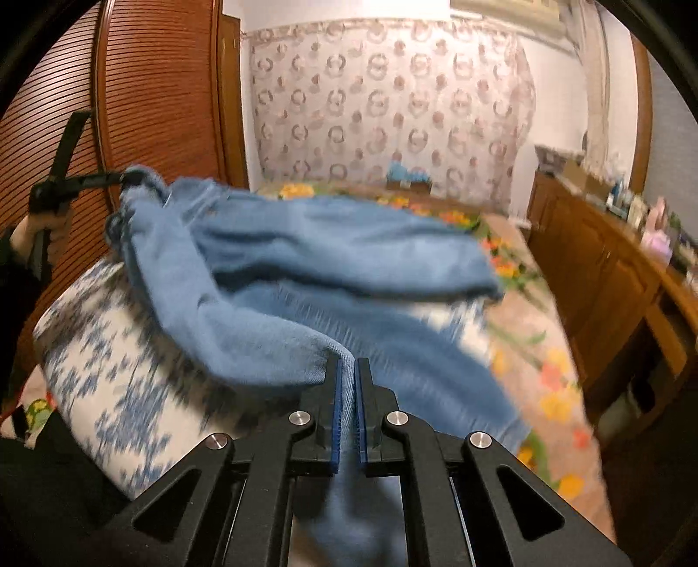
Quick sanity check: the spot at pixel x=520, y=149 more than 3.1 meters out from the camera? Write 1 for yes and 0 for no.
0

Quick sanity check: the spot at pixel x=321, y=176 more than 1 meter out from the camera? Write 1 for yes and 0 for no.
1

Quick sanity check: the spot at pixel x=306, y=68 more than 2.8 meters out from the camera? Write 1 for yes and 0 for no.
0

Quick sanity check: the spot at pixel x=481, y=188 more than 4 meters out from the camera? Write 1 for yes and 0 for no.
0

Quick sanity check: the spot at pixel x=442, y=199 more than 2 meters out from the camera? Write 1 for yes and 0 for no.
0

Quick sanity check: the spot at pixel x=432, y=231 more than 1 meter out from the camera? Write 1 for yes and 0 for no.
0

